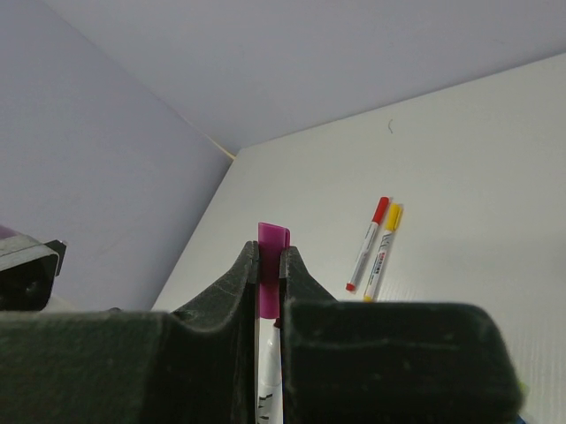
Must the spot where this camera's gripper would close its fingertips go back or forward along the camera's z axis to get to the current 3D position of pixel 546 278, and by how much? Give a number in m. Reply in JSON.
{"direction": "forward", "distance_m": 0.162}

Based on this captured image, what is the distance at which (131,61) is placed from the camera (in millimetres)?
785

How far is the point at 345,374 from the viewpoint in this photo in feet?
0.100

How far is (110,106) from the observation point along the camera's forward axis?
2.585 ft

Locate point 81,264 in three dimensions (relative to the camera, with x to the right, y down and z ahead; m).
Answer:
(-0.440, 0.117, 0.729)

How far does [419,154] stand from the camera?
1.653 feet

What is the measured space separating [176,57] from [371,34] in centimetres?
41.7

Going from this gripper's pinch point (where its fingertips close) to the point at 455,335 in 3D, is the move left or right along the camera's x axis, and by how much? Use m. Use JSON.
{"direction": "right", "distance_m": 0.019}

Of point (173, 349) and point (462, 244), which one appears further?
point (462, 244)

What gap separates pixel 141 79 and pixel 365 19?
22.59 inches

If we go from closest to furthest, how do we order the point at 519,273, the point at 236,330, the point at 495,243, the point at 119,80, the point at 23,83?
the point at 236,330
the point at 519,273
the point at 495,243
the point at 23,83
the point at 119,80

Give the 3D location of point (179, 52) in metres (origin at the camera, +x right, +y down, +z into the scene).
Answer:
(-0.226, -0.321, 0.707)

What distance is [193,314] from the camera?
0.074 metres

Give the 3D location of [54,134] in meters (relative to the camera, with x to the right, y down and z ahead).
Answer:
(-0.486, -0.155, 0.710)

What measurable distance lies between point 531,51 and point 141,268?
83.6cm

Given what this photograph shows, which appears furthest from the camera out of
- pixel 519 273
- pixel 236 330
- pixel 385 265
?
pixel 385 265

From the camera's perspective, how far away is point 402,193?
0.482 meters

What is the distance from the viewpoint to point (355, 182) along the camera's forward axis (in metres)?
0.561

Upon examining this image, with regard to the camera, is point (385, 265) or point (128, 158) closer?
point (385, 265)

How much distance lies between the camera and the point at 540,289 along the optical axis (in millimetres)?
310

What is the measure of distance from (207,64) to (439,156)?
494 millimetres

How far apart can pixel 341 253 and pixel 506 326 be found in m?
0.467

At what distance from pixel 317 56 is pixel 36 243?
529 mm

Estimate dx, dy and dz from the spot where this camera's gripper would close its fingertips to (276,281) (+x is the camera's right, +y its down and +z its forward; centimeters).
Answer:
(-0.2, 1.2, -0.8)

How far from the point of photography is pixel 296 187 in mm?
664

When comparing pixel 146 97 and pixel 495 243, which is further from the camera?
pixel 146 97

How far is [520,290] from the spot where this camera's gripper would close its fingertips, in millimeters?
282
